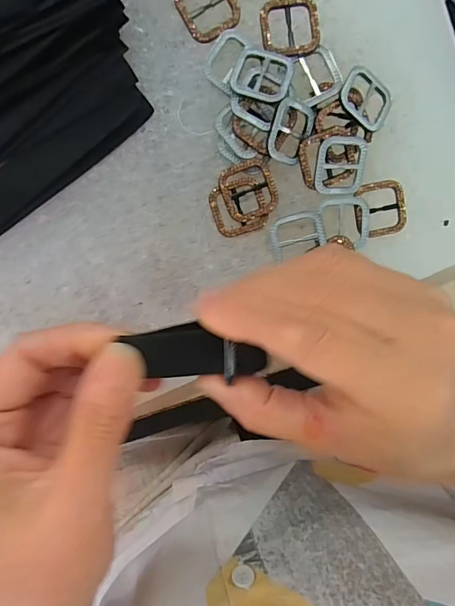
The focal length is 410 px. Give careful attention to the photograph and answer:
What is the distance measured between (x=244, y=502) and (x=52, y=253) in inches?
7.59

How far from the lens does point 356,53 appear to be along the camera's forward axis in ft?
0.704

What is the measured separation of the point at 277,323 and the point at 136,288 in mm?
109

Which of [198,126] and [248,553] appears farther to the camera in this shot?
[248,553]

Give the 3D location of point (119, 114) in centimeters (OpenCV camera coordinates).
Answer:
(-5.4, -9.3, 20.2)

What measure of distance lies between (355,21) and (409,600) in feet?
0.940

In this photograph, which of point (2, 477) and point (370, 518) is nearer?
point (2, 477)

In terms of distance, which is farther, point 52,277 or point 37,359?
point 52,277

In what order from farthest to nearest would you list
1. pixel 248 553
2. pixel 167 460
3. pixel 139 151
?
pixel 167 460 > pixel 248 553 > pixel 139 151

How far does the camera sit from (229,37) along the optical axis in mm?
204

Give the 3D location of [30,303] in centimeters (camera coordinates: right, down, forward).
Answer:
(-10.4, 0.0, 21.1)

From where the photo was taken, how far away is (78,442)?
13.4cm

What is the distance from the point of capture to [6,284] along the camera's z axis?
207 millimetres

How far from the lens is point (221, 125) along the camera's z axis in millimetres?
206

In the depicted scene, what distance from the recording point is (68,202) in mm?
207

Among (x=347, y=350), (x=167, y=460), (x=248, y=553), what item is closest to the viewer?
(x=347, y=350)

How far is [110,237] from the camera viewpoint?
0.696 ft

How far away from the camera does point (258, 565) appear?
0.752 ft

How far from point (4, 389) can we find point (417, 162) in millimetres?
226

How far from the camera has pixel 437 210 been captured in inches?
8.98

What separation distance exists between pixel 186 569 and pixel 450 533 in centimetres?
14.5

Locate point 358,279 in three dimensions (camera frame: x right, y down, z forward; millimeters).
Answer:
(45, -8, 142)

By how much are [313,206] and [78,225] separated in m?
0.125
